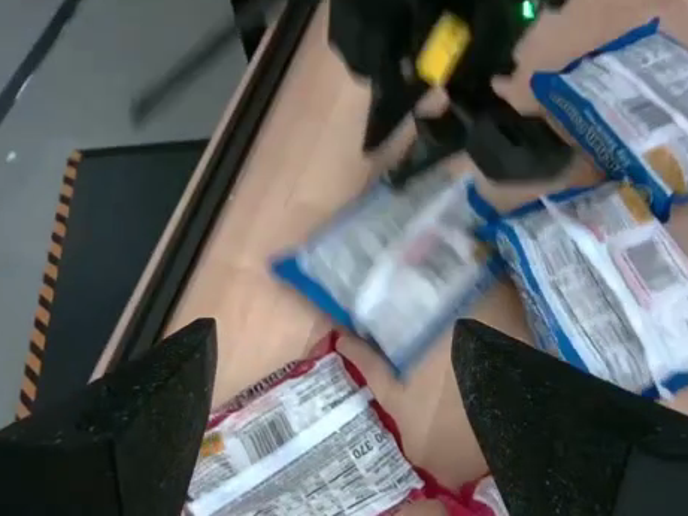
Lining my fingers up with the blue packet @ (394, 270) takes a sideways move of 6.0 centimetres to the right.
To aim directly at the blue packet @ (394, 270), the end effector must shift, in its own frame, down.
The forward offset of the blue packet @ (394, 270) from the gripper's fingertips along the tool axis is 20.2 centimetres.
